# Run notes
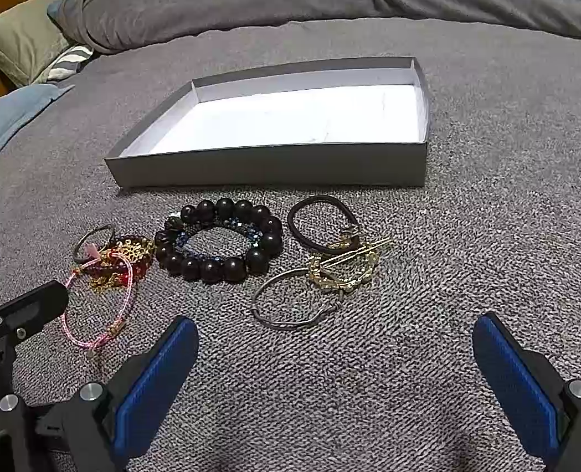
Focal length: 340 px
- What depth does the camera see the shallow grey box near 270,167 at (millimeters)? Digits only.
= 249
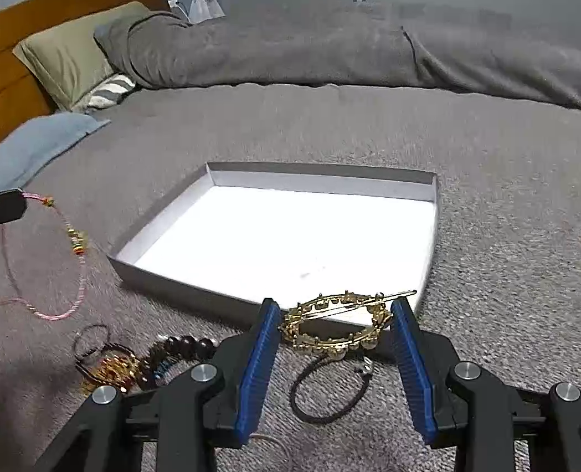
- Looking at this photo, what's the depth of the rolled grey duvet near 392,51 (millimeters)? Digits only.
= 642
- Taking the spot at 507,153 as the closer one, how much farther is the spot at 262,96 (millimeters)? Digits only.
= 328
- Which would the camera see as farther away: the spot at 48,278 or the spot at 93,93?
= spot at 93,93
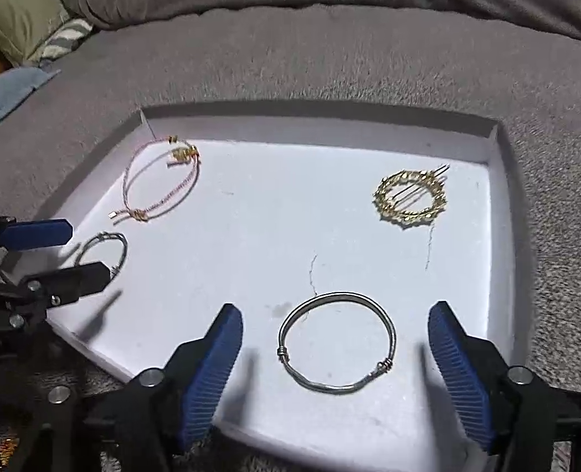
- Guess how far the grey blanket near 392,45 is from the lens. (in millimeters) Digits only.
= 347
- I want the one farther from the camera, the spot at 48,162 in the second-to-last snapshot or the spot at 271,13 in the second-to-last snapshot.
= spot at 271,13 in the second-to-last snapshot
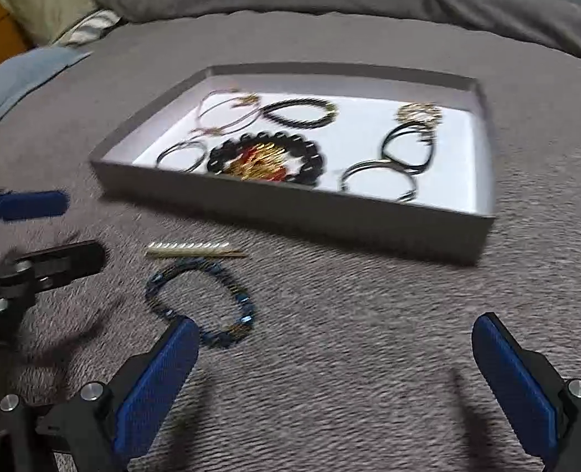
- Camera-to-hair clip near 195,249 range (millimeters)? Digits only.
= 201
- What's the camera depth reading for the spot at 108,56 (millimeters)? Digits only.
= 629
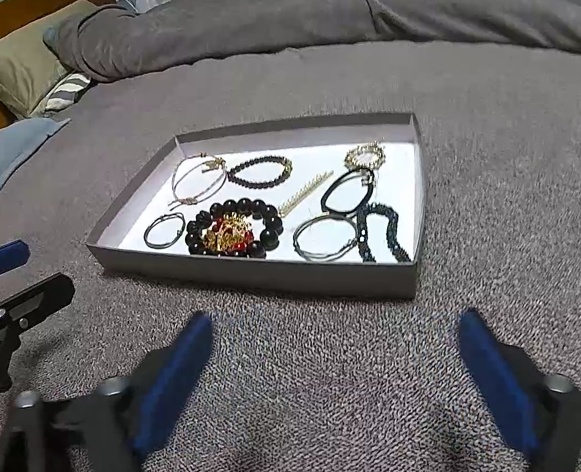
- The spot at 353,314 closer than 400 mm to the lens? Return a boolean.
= true
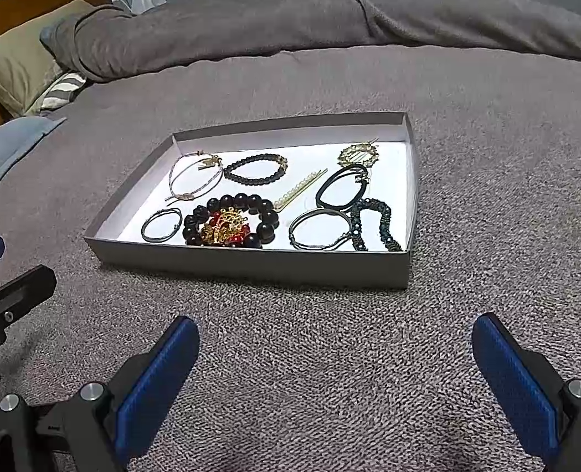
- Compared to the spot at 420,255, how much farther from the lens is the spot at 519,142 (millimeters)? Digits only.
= 71
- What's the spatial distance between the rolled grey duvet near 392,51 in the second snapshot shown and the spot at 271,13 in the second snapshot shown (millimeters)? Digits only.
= 818
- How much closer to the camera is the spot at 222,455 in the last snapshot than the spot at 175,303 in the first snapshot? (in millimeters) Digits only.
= 38
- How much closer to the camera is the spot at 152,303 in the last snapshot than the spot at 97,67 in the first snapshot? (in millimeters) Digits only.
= 570
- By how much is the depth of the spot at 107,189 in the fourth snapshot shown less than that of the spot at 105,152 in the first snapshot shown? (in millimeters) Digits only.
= 135
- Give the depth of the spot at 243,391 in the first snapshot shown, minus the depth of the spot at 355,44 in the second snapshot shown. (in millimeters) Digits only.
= -534
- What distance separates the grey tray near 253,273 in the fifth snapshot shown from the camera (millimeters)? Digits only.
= 226
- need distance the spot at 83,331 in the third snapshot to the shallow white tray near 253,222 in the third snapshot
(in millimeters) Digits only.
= 126
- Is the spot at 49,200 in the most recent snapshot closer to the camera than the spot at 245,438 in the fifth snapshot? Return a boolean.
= false
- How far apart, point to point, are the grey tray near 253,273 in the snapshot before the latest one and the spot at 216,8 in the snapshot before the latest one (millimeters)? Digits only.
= 1004
